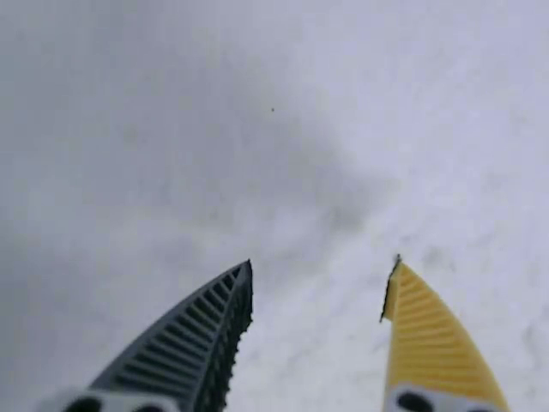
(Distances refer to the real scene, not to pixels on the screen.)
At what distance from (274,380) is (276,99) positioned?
3.95 inches

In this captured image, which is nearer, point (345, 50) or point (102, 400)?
point (102, 400)

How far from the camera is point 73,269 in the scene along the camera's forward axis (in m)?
0.132

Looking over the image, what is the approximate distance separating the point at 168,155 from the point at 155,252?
0.110 ft

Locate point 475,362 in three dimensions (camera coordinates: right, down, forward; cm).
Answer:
(4.5, 3.5, 8.7)

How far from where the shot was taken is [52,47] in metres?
0.126

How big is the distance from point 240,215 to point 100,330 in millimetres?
62

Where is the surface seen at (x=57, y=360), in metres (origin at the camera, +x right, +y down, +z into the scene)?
(-0.075, 0.053, 0.134)

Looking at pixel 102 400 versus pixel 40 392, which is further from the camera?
pixel 40 392

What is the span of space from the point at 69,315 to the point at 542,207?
0.174 meters

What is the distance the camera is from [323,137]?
136 mm

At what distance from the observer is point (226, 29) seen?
0.427 ft

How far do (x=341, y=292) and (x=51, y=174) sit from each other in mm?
107

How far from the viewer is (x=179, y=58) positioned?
130 millimetres

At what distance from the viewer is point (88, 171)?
0.427 ft

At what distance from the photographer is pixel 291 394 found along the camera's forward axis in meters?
0.142

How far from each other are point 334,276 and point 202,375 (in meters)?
0.069

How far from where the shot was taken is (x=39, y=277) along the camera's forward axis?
13.2cm

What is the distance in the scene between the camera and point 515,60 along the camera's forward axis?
0.458ft

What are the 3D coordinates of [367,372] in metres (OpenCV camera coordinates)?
(0.034, 0.061, 0.144)

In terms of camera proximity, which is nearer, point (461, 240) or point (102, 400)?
point (102, 400)
